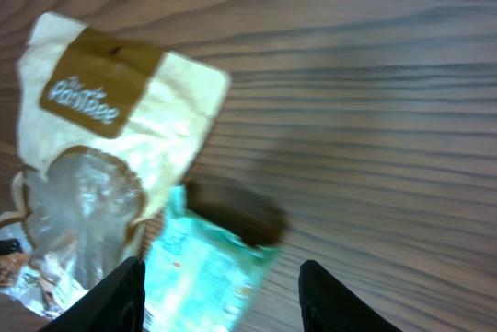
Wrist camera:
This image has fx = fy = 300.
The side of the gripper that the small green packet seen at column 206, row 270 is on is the left.
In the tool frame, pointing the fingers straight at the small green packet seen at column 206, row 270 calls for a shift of 15 mm left and 59 mm down.
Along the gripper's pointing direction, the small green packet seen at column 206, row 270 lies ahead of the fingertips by 62 mm.
